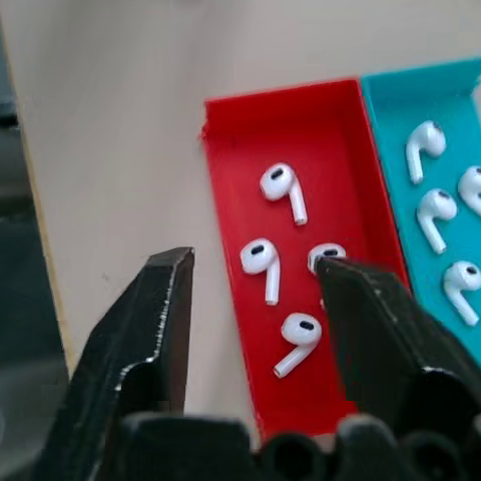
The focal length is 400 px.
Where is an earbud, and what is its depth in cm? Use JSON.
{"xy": [301, 330], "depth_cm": 18.2}
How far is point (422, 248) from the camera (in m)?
0.197
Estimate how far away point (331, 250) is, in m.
0.190
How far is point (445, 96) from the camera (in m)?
0.209
